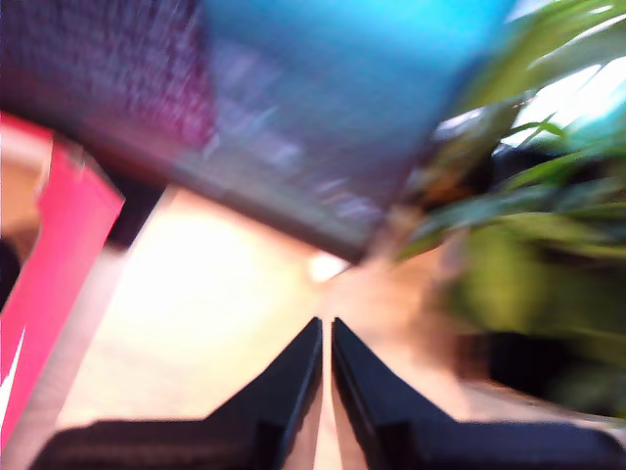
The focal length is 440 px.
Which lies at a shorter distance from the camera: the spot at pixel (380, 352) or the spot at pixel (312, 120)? The spot at pixel (312, 120) is closer.
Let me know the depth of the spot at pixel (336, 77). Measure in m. Maybe 0.17 meters.
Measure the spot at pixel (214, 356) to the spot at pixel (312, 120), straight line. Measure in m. My estimate is 0.25 meters.
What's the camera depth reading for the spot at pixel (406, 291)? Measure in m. I'd say 0.41 meters.
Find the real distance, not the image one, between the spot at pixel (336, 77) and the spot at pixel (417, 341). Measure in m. The distance is about 0.29 meters.
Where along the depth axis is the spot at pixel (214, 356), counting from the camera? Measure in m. Roughly 0.37 meters from the viewpoint.
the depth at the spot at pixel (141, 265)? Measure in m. Roughly 0.39 meters from the viewpoint.
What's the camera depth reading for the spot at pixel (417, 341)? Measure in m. Somewhere near 0.39 meters.
